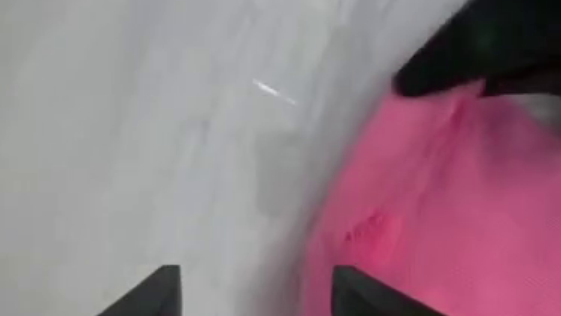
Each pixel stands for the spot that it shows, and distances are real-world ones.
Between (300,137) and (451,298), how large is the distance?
87 mm

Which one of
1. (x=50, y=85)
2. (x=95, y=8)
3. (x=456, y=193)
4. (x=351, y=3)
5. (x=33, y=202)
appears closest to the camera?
(x=33, y=202)

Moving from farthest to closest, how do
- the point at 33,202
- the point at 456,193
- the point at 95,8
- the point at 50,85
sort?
the point at 456,193
the point at 95,8
the point at 50,85
the point at 33,202

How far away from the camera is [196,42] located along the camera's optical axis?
0.21 meters

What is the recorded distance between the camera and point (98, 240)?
15.7 cm

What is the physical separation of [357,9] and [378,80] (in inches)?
1.64

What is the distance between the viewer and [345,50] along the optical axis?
241 millimetres

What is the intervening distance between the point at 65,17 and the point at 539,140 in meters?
0.22

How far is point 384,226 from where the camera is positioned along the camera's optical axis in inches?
7.87

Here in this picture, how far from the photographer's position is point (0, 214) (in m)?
0.15

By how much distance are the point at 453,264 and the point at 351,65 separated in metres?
0.10

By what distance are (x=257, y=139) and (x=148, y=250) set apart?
0.07 meters

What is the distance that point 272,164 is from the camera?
0.646 ft

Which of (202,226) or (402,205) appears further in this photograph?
(402,205)

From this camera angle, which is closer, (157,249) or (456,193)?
(157,249)

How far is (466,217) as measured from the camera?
0.716 ft

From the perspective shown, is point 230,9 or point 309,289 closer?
point 309,289

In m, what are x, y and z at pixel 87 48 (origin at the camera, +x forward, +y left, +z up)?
(0.188, 0.076, 0.043)

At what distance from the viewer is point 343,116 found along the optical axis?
0.22 meters

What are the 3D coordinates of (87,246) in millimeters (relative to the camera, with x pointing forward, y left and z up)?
(155, 64, -29)

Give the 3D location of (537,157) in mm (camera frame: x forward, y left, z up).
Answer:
(249, -120, 0)

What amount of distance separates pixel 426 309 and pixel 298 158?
0.12 metres

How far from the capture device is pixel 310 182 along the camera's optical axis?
7.86 inches
